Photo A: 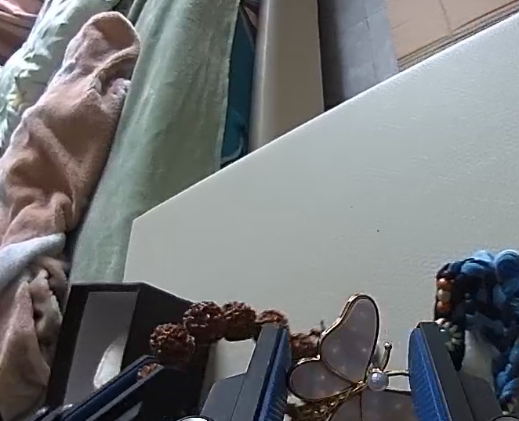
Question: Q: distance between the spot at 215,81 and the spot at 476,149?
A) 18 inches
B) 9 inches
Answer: A) 18 inches

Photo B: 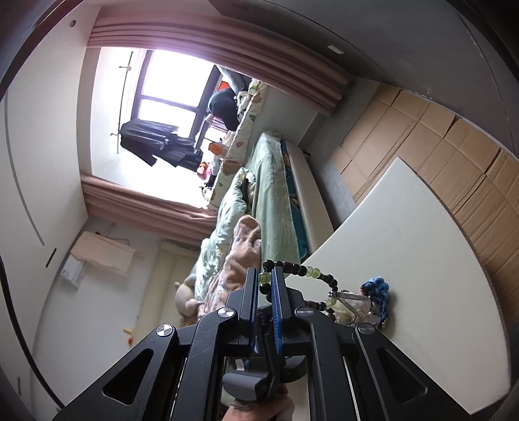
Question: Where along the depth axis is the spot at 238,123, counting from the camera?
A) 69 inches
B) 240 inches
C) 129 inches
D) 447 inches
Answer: A) 69 inches

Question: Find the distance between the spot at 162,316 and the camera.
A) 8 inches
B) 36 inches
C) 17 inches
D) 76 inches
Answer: D) 76 inches

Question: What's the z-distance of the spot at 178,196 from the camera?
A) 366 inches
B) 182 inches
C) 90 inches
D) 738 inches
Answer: C) 90 inches

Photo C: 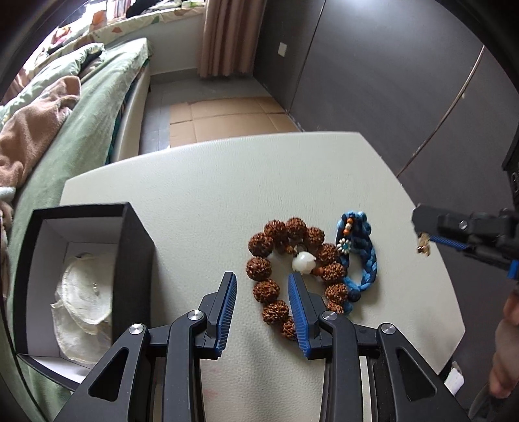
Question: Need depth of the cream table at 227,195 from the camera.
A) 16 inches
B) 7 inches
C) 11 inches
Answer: B) 7 inches

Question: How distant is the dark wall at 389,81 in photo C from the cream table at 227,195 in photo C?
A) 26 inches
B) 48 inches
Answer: A) 26 inches

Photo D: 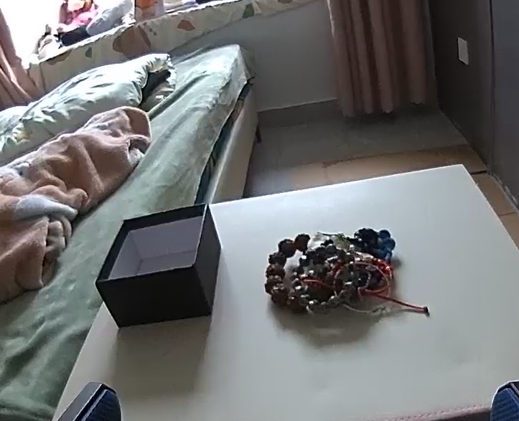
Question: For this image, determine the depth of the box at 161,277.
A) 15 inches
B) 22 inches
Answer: A) 15 inches

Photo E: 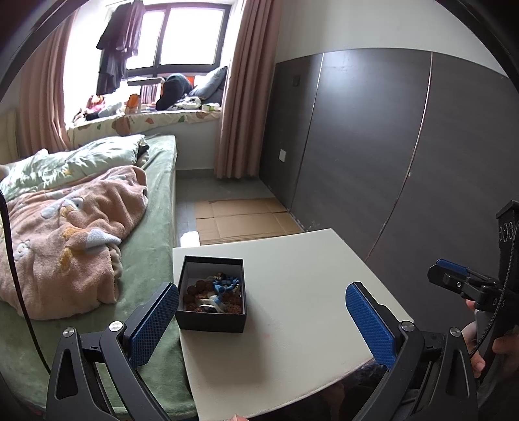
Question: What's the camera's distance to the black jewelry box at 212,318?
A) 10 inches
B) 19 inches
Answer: A) 10 inches

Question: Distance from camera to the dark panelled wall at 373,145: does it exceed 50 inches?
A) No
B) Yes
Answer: A) No

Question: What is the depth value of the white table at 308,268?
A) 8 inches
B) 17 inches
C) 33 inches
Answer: B) 17 inches

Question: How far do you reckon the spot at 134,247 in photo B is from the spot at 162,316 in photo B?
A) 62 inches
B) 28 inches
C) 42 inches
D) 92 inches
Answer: C) 42 inches

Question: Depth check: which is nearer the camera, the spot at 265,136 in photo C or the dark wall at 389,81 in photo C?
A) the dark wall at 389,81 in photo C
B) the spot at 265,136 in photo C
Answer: B) the spot at 265,136 in photo C

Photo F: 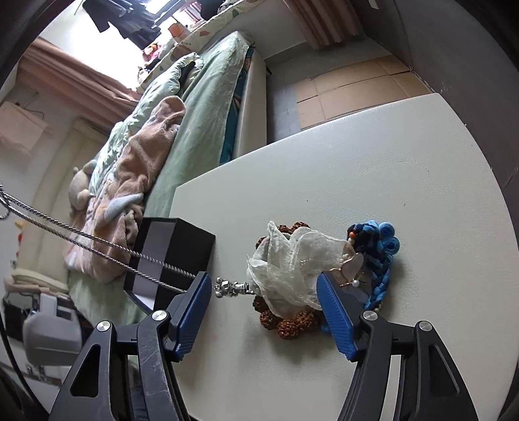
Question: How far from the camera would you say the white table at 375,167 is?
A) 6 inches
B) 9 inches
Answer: A) 6 inches

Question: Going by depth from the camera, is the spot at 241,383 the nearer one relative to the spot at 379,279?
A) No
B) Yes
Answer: A) No

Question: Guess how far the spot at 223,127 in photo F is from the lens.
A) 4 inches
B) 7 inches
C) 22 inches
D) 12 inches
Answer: C) 22 inches

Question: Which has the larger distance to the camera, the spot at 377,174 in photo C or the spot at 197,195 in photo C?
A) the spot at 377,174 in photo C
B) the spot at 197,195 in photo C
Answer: A) the spot at 377,174 in photo C

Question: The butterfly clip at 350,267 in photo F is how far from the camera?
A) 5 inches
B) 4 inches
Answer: A) 5 inches

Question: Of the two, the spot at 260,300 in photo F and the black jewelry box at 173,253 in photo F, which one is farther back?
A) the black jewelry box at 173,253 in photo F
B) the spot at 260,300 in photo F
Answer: A) the black jewelry box at 173,253 in photo F

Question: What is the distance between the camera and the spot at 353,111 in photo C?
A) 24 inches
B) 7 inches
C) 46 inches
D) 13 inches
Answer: A) 24 inches

